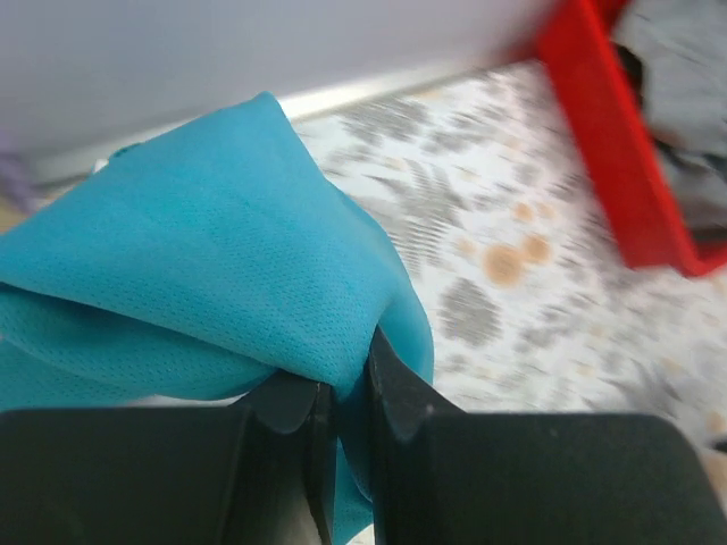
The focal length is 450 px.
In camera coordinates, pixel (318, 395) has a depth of 8.6 cm.
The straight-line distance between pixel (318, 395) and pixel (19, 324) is 5.5 cm.
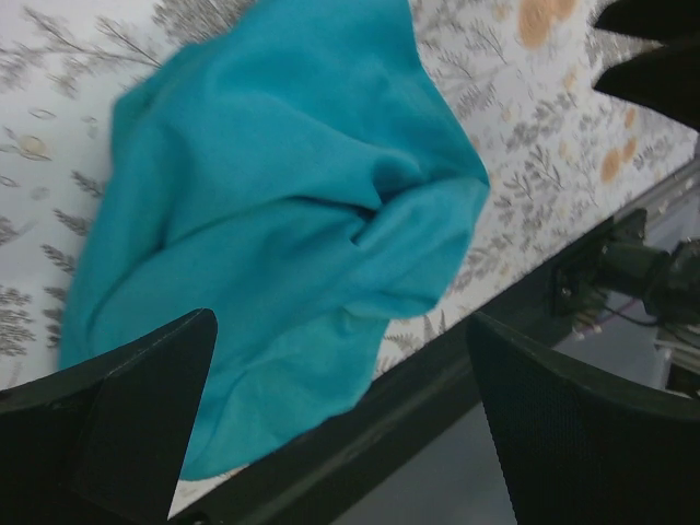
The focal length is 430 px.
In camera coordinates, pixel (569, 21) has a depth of 36.5 cm.
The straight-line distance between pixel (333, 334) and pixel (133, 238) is 15.2 cm.
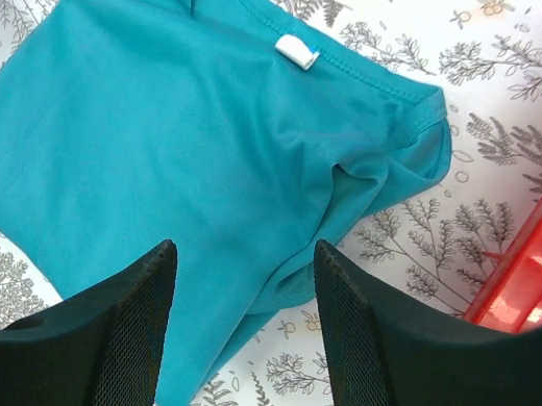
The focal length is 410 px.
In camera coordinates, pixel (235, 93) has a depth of 22.1 cm.
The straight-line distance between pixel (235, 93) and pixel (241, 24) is 6.4 cm.
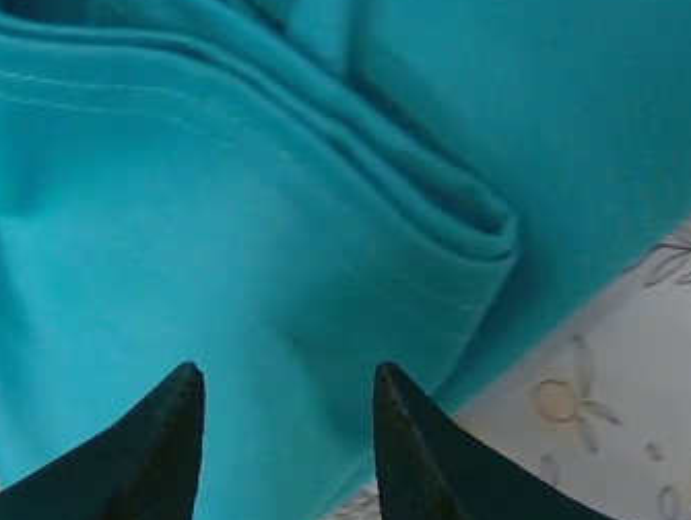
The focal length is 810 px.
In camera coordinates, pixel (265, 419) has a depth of 17.2 cm.
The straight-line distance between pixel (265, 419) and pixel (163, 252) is 4.2 cm.
